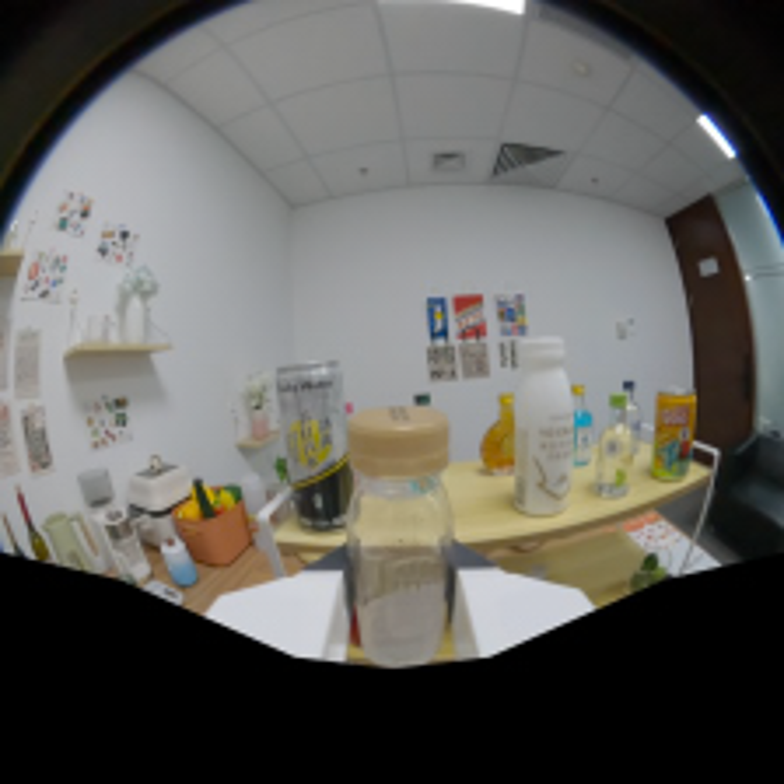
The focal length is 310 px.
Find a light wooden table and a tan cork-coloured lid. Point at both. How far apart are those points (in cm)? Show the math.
Light wooden table: pixel (474, 495), depth ≈ 29.1 cm
Tan cork-coloured lid: pixel (397, 439), depth ≈ 8.4 cm
Gap across the image ≈ 12.1 cm
Depth gap = 29.1 − 8.4 = 20.7 cm
Straight-line distance = √(gap across the image² + depth gap²) = √(12.1² + 20.7²) = 24.0 cm
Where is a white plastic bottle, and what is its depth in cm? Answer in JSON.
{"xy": [544, 425], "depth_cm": 21.4}
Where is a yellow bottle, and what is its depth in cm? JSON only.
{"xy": [502, 435], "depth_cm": 32.8}
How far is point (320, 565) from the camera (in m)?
0.09
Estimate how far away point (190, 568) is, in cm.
51.5
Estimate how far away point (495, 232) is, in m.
1.91
